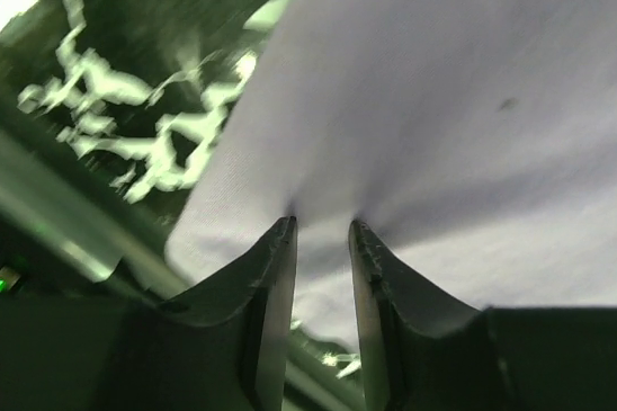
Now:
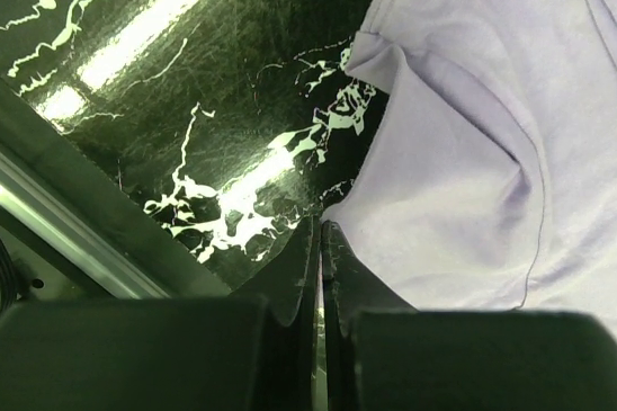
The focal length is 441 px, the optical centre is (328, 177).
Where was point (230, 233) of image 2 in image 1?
[180, 163]
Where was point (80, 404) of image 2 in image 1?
on the gripper
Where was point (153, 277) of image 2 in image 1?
[71, 198]
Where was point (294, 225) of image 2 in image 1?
[293, 172]
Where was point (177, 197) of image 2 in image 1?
[78, 89]
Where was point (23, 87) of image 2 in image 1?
out of view
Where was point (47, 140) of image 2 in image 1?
out of view
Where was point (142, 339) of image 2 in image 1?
on the gripper
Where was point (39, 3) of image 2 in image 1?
out of view
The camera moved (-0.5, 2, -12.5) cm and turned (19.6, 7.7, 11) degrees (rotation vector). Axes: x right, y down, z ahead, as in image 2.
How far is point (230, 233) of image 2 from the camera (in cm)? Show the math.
Match in image 1: (180, 163)
Lens distortion: small
Corrected for the turn = (180, 163) rotated by (-19.6, -7.7, -11) degrees = (114, 361)
Disparity in y = 361 − 233 = 128 px
Pixels from centre = 361 − 177 = 184 px
Depth = (focal length × move down − pixels from centre × move ahead) ÷ disparity = (441 × 2 − 184 × (-12.5)) ÷ 128 = (882 − (-2300)) ÷ 128 = 3182 ÷ 128 = 24.9 cm
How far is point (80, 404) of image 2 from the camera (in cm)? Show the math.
Match in image 1: it moves with the camera, so can't triangulate
Depth by eye ≈ 3.0 cm
